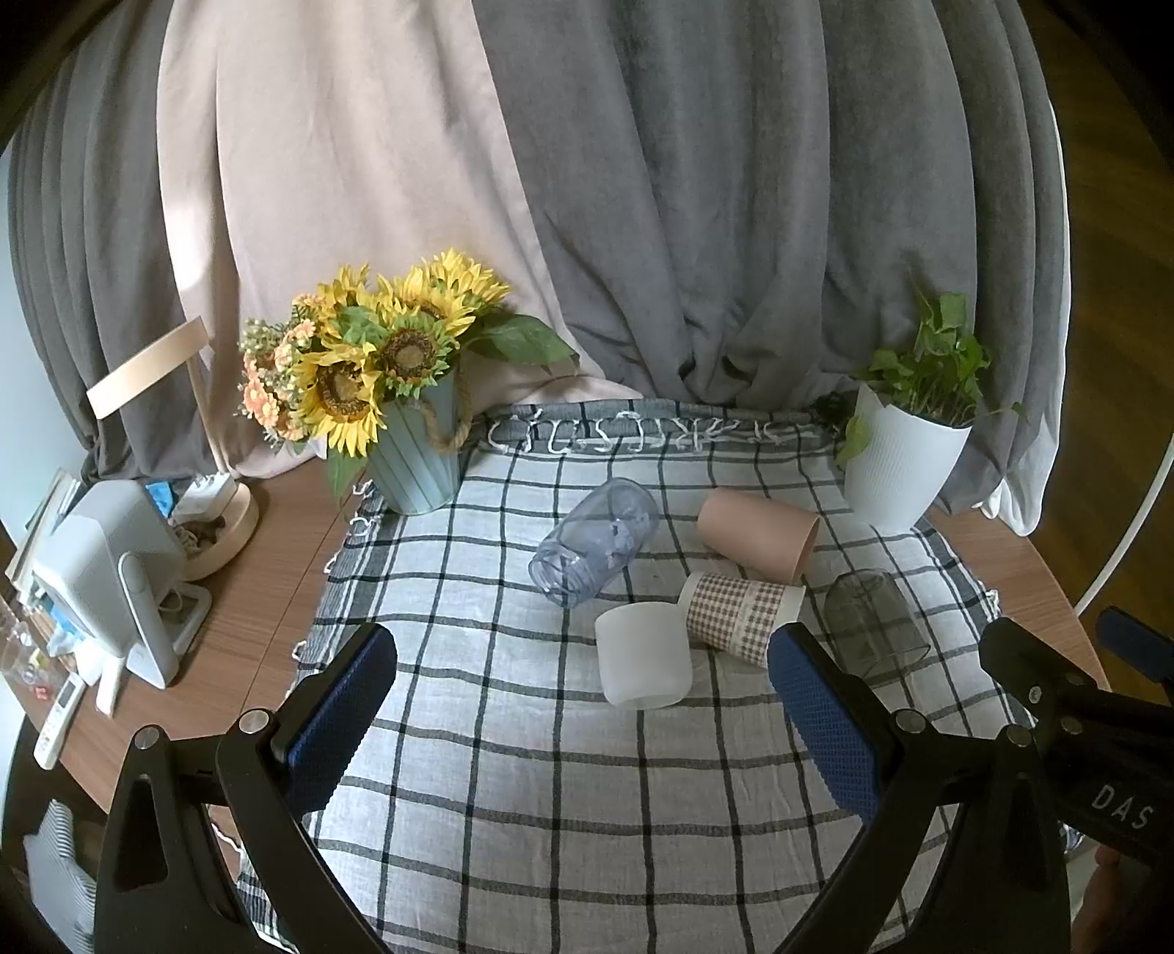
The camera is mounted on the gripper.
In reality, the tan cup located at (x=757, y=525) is 6.4 cm wide.
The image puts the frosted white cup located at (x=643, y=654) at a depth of 28.2 cm.
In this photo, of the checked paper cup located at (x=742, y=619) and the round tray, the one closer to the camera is the checked paper cup.
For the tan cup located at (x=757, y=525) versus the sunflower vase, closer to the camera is the tan cup.
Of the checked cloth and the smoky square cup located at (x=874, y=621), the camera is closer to the checked cloth.
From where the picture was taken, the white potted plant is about 37.1 cm away.
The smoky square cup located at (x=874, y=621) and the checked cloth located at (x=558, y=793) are 30.9 cm apart.
